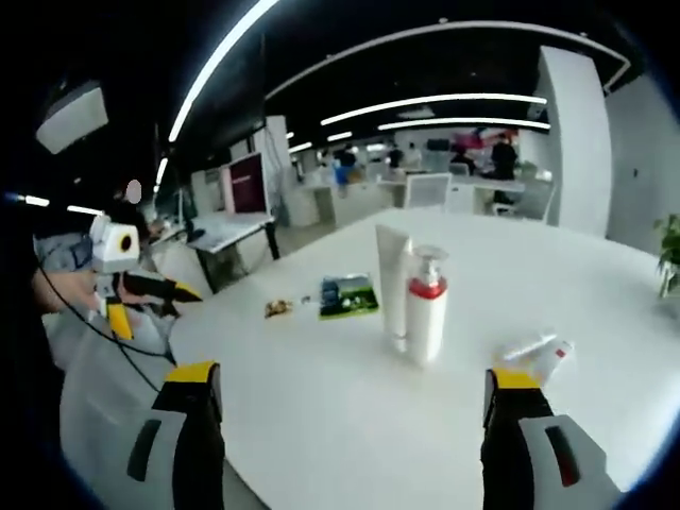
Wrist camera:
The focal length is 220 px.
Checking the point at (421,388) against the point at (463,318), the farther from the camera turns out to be the point at (463,318).
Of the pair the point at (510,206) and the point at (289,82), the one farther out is the point at (289,82).
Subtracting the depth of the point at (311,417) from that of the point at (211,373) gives -15.2cm.
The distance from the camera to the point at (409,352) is 29.6cm.
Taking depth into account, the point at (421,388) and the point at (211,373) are 25.4cm apart.
